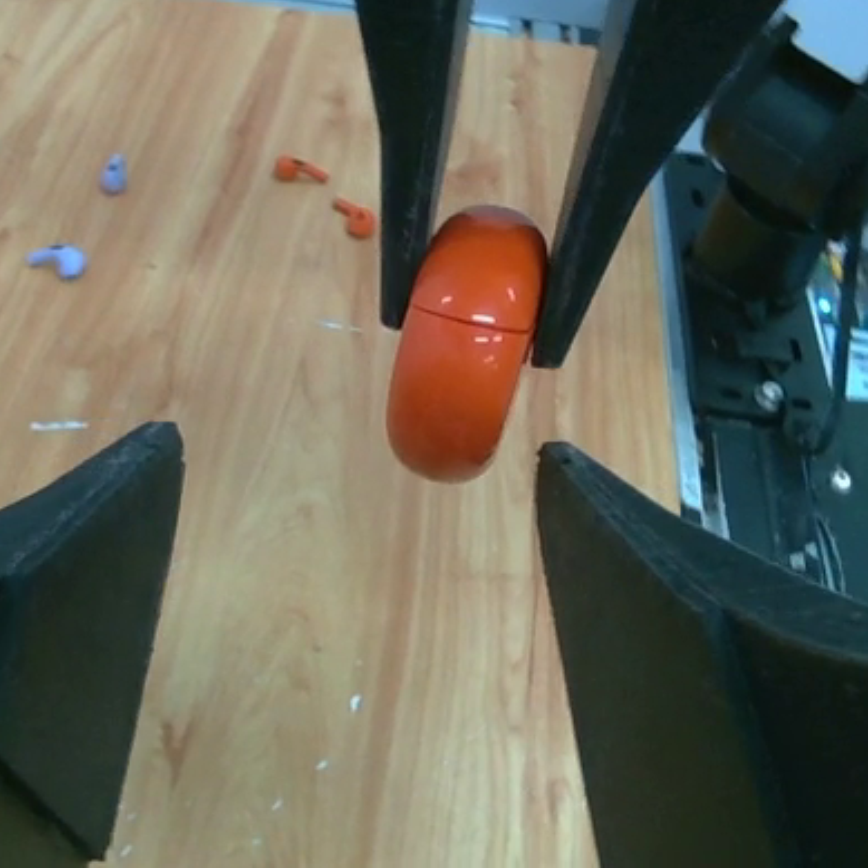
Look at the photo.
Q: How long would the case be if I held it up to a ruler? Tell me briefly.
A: Roughly 4.6 centimetres at its longest.
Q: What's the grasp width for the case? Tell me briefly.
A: About 2.0 centimetres.
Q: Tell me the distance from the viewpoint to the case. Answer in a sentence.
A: The case sits about 13.2 centimetres away.
